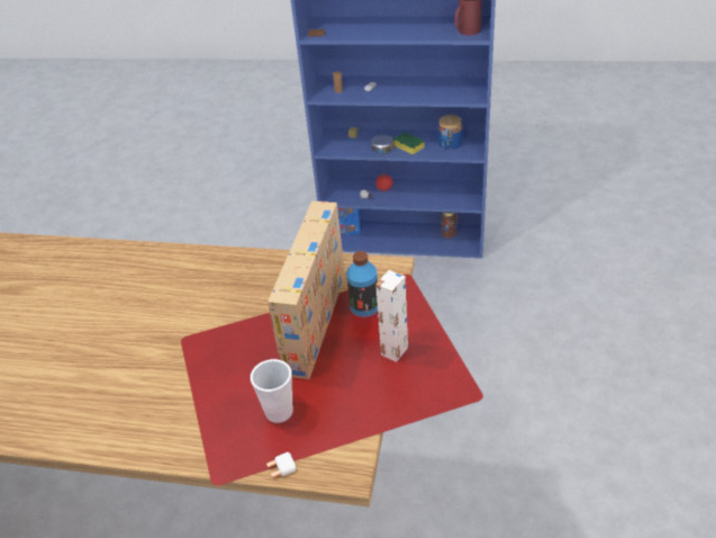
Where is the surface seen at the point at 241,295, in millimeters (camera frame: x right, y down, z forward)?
(-252, 57, 1614)

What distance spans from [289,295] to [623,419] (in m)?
1.49

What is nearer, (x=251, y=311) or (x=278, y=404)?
(x=278, y=404)

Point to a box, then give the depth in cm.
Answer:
(308,289), 135.9 cm

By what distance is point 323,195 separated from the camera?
117.04 inches

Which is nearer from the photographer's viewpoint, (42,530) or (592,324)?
(42,530)

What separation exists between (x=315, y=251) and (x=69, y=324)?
22.95 inches

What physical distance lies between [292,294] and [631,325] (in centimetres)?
173.4

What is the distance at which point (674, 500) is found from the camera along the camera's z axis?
7.032 feet

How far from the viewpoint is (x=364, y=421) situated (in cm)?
134.0

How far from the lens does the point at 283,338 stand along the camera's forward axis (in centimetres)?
135.9

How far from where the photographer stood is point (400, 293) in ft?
4.43

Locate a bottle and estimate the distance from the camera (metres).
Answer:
(362, 285), 1.480 metres

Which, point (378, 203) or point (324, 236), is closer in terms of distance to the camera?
point (324, 236)

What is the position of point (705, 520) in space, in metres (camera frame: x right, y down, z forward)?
(0.968, 0.700, 2.091)

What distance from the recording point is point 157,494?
2280mm

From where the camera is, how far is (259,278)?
1651 mm

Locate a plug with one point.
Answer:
(283,465)

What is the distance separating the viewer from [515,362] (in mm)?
2568

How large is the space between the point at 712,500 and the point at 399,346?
1275 mm
